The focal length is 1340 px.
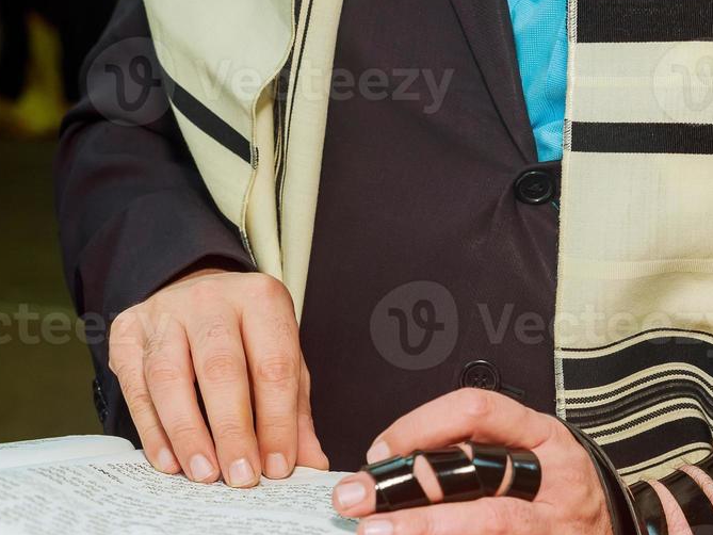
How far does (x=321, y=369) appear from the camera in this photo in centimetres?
89

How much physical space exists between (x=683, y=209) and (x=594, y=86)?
0.28 ft

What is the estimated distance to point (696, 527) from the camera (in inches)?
24.5

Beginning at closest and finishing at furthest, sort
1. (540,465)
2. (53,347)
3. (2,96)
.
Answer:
(540,465) < (53,347) < (2,96)

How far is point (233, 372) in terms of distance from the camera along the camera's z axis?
69 centimetres

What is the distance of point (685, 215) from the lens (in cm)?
77

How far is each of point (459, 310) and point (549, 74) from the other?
0.15 m

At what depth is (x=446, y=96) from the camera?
0.87 m

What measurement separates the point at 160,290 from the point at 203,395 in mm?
123

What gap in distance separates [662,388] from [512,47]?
0.23 metres

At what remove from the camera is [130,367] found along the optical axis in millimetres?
743

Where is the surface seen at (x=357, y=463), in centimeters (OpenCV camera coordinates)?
(0, 13, 88)

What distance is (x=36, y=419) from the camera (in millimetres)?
3269

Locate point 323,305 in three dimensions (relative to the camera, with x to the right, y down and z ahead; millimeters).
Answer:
(-22, 25, 890)

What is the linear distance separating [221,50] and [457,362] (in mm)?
257

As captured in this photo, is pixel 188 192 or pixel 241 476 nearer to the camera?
pixel 241 476

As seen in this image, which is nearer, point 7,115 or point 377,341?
point 377,341

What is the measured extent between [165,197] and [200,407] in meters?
0.22

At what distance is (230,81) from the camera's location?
34.3 inches

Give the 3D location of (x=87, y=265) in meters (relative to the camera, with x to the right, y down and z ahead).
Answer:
(-0.18, 0.00, 0.90)

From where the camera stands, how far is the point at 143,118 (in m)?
0.99

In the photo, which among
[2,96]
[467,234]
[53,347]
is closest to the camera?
[467,234]

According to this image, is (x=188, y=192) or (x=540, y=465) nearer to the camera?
(x=540, y=465)
